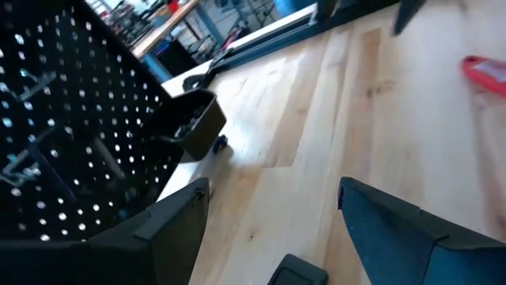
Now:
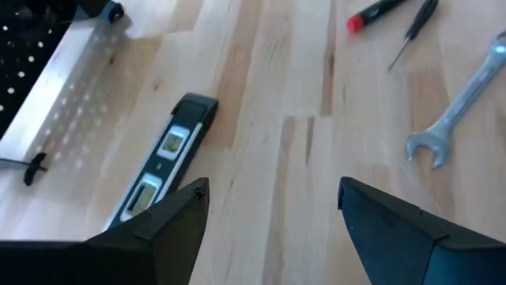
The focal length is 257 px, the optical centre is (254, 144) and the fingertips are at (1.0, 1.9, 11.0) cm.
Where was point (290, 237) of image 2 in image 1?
out of view
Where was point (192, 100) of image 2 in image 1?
[295, 270]
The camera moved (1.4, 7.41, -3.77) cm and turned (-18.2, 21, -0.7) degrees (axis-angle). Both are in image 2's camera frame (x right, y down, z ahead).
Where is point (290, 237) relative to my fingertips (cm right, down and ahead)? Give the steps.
Same point in image 1: out of view, so can't triangulate
Depth by eye ≈ 19.2 cm
Right of the camera = (x - centre x) × depth / focal length = (290 - 254) × 19.2 / 257 = 2.7 cm
Down from the camera = (y - centre y) × depth / focal length = (237 - 144) × 19.2 / 257 = 6.9 cm
From the fingertips = (right, down, depth) - fingertips = (2.7, 6.9, 19.2) - (1.0, 1.9, 11.0) = (1.7, 5.0, 8.2) cm
Between the fingers? no
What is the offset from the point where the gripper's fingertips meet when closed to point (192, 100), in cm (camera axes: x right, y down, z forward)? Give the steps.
Same point in image 1: (295, 270)
Lens distortion: small
Corrected for the turn = (295, 270) rotated by (18.2, -21, 0.7) degrees = (199, 180)
Parallax in y = 180 - 100 = 80 px
Pixels from centre = 180 - 144 = 36 px
Depth = (focal length × move down - pixels from centre × move ahead) / parallax = (257 × 7.41 - 36 × (-3.77)) / 80 = (1904.37 - (-135.72)) / 80 = 2040.09 / 80 = 25.5 cm
Right of the camera = (x - centre x) × depth / focal length = (192 - 254) × 25.5 / 257 = -6.2 cm
Down from the camera = (y - centre y) × depth / focal length = (100 - 144) × 25.5 / 257 = -4.4 cm
From the fingertips = (right, down, depth) - fingertips = (-6.2, -4.4, 25.5) - (1.0, 1.9, 11.0) = (-7.2, -6.3, 14.5) cm
Between the fingers? no
